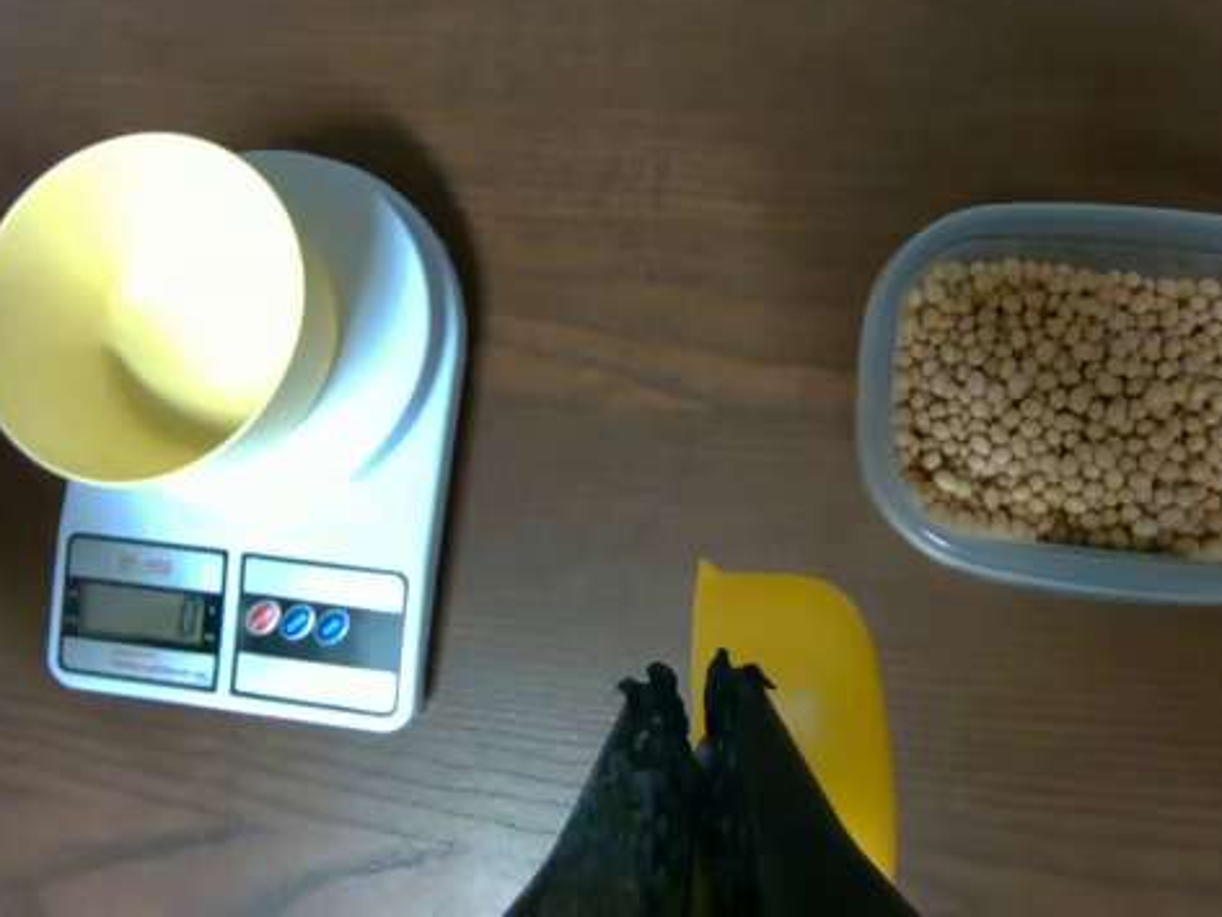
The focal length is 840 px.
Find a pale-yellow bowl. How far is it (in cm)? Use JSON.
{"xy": [154, 312], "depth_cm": 32.1}
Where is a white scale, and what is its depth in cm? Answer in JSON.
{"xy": [242, 578], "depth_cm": 32.4}
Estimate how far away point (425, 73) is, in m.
0.367
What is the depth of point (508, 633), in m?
0.333
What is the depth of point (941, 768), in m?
0.314
